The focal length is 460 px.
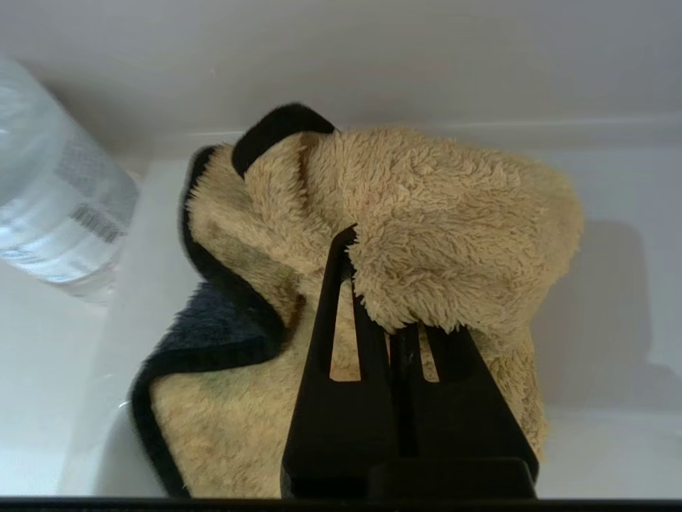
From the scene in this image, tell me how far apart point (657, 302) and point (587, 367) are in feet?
0.126

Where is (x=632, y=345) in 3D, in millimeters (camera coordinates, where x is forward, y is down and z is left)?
(169, 33, -105)

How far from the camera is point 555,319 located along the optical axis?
0.179m

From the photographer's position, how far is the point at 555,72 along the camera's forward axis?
188mm

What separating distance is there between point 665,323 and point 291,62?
0.575ft

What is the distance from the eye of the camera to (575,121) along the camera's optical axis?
0.679 ft

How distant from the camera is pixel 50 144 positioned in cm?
17.3

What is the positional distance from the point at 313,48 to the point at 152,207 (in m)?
0.115

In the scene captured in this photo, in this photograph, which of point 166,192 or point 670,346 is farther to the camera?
point 166,192

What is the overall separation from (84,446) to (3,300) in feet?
0.402

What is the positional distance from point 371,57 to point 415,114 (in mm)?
34

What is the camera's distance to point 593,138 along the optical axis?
0.211 meters

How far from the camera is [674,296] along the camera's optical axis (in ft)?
0.575

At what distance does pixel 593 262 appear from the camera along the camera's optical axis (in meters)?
0.188

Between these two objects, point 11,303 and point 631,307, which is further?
point 11,303

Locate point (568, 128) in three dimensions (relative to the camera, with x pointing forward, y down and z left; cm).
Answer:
(20.9, -5.7, -10.1)

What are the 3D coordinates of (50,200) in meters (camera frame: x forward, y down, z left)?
(0.183, -0.022, 0.117)

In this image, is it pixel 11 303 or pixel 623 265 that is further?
pixel 11 303

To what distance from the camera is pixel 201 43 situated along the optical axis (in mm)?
186

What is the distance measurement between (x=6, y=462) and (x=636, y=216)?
32.2cm

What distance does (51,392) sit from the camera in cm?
24.8
